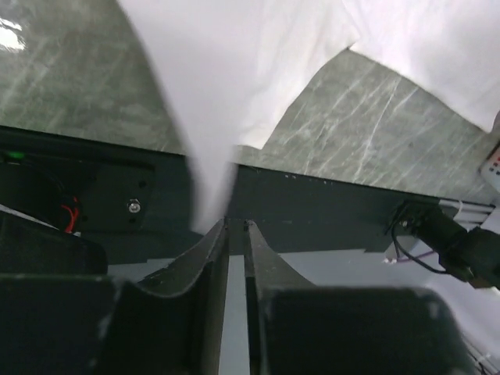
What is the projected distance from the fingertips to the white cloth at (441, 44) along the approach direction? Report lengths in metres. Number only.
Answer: 0.264
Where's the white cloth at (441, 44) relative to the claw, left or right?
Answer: right
